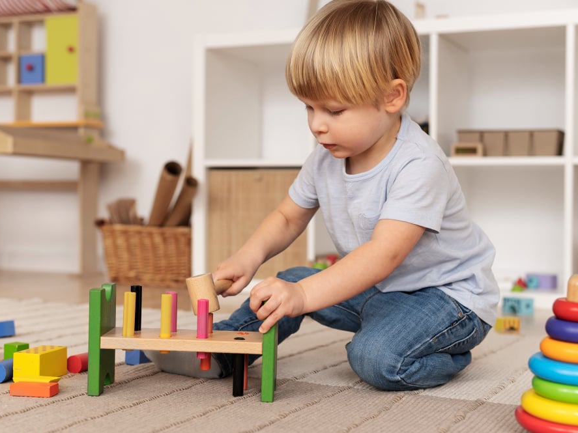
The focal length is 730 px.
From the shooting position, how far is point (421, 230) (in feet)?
2.91

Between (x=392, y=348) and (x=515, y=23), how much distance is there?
44.2 inches

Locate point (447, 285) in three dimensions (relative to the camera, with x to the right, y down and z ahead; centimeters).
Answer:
(21, 9, 99)

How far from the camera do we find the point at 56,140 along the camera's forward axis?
2114 mm

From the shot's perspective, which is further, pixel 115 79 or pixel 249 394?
pixel 115 79

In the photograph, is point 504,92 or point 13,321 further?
point 504,92

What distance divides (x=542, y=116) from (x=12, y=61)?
1.76 meters

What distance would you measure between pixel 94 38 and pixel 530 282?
1562 mm

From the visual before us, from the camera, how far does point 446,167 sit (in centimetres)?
94

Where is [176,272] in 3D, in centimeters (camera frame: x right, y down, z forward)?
(-31, 16, 202)

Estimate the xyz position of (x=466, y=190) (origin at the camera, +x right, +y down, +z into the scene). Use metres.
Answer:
(0.49, -0.07, 2.03)

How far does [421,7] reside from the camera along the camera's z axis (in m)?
1.95

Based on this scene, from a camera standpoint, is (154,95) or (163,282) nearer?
(163,282)

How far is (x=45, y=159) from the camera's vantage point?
2559 millimetres

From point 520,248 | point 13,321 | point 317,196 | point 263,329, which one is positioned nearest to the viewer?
point 263,329

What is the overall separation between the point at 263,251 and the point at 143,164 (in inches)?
59.8

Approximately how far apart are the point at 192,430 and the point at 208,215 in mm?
1261

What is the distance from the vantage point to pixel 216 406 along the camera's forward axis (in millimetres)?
810

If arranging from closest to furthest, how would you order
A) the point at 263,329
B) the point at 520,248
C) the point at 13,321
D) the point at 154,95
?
the point at 263,329, the point at 13,321, the point at 520,248, the point at 154,95

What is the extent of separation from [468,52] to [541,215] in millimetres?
492

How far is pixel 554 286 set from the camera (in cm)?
185

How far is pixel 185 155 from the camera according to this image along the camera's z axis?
94.6 inches

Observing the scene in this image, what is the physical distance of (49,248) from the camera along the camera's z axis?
8.44 feet
